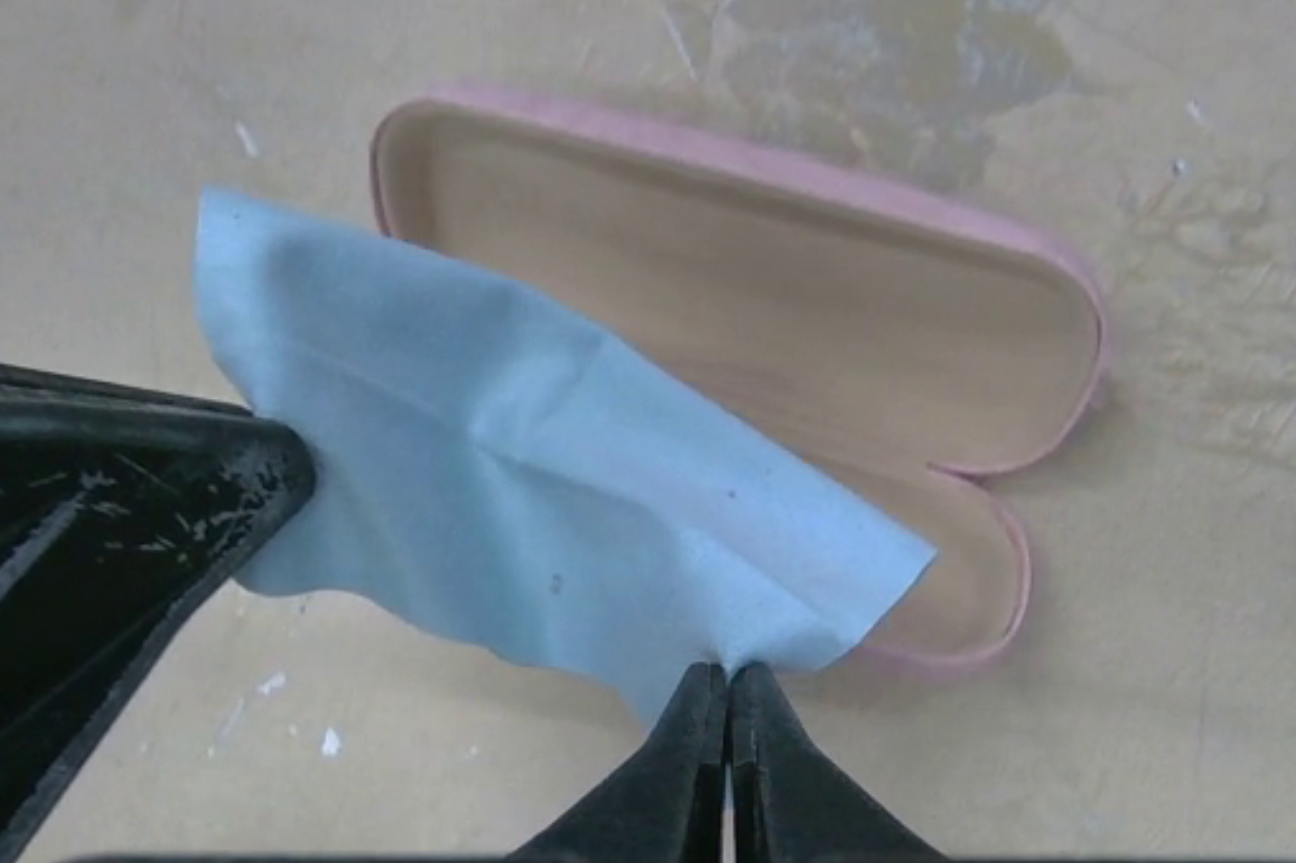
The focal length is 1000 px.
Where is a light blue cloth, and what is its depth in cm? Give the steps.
Pixel: (530, 495)
Edges: (235, 385), (892, 604)
Apparent span = sqrt((892 - 235)**2 + (604 - 385)**2) = 693 px
Real span ~ 10.2 cm
Depth = focal length * real span / apparent span = 1000 * 10.2 / 693 = 14.7 cm
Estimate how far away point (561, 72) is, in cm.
24.6
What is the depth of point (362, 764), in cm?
25.8
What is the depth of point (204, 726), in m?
0.26
